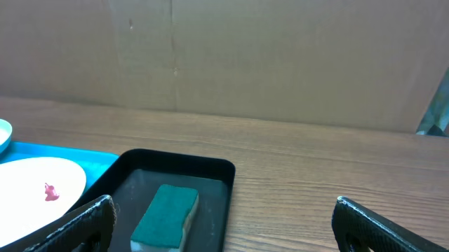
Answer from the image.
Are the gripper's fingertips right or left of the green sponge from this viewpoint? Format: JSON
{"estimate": "right"}
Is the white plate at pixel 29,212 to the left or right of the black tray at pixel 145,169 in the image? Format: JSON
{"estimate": "left"}
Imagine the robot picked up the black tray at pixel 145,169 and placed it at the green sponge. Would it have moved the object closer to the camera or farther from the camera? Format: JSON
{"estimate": "closer"}
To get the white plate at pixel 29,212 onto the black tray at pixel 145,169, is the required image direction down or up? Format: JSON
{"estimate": "up"}
